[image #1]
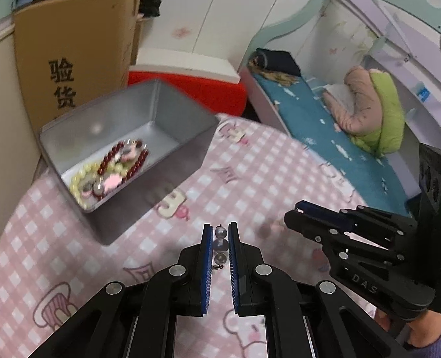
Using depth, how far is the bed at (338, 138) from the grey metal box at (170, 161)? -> My estimate is 1267 millimeters.
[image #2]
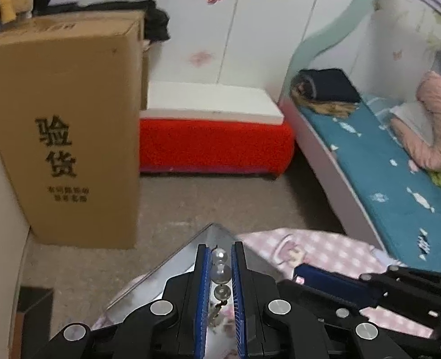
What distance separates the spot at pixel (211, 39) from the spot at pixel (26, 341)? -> Looks like 1542 millimeters.
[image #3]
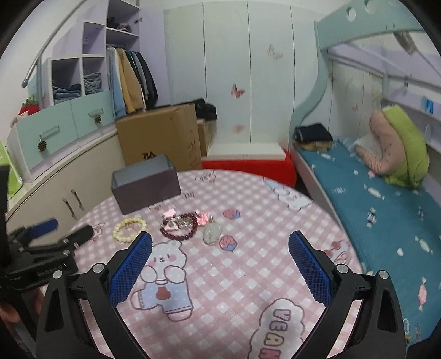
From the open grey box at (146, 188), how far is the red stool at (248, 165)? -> 1072 millimeters
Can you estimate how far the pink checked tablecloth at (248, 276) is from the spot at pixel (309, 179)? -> Estimated: 1048 millimeters.
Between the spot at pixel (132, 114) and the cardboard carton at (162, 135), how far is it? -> Around 440 millimeters.
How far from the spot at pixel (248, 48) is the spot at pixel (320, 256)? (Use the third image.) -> ~1610 millimeters
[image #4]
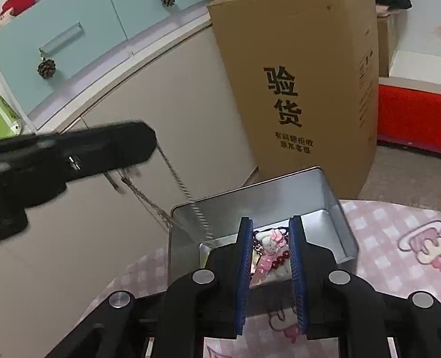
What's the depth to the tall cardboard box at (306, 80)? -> Maybe 720 millimeters.
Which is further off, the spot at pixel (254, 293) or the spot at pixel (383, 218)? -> The spot at pixel (383, 218).
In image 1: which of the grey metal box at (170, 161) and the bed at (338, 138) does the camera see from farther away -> The bed lies farther out.
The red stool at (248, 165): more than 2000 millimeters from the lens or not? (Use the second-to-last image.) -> no
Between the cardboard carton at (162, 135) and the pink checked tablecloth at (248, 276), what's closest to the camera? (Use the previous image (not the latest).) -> It looks like the pink checked tablecloth is nearer.
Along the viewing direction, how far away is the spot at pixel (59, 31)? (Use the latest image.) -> Roughly 556 millimeters from the viewpoint.
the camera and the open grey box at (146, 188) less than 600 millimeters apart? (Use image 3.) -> yes
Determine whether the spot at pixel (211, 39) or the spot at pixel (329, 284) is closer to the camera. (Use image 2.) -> Going with the spot at pixel (329, 284).
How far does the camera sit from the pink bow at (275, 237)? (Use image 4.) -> The pink bow at (275, 237) sits about 259 millimeters away.
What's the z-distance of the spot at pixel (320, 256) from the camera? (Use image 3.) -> About 74 millimeters.
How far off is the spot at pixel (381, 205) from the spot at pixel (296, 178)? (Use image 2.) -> Looks like 697 millimeters.
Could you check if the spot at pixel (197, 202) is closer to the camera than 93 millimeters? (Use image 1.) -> no
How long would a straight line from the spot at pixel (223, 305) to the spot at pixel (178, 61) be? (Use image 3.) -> Roughly 1693 millimeters.
